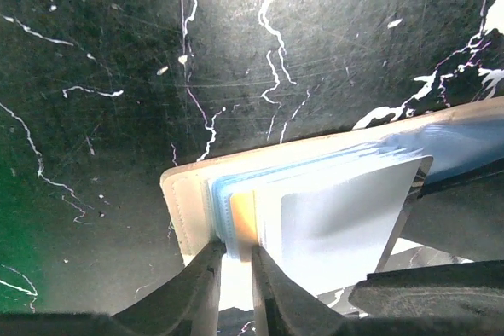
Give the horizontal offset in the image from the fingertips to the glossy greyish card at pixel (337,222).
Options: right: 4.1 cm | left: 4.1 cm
right: 4.1 cm
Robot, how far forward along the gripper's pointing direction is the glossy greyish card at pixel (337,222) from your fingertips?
0.7 cm
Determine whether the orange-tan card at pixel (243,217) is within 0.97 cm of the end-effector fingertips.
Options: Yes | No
No
